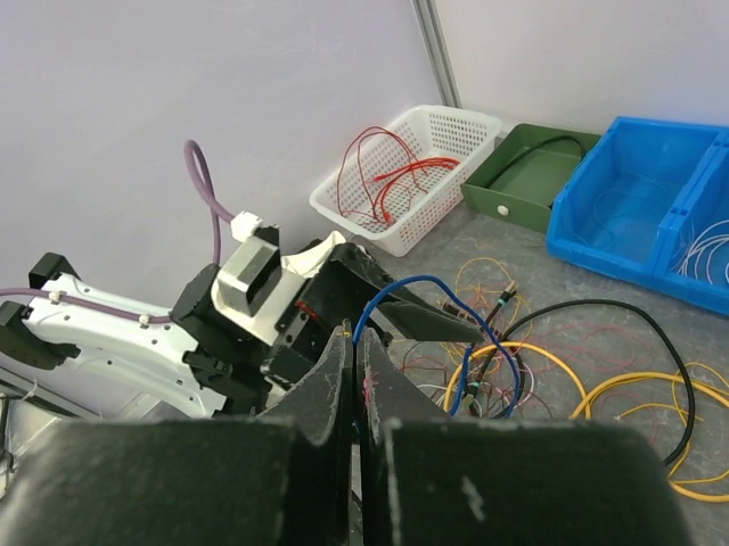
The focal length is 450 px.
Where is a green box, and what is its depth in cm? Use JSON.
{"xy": [527, 188], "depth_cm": 83.9}
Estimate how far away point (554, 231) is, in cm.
66.6
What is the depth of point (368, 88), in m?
0.914
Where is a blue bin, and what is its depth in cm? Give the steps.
Pixel: (629, 211)
Edges: (554, 204), (715, 219)
Size in pixels = sqrt((715 - 554)^2 + (219 - 204)^2) = 162 px
Real size ≈ 23.5 cm
Depth = focal length * real size / size in pixels = 450 * 23.5 / 162 = 65.3 cm
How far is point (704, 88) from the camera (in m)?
0.624
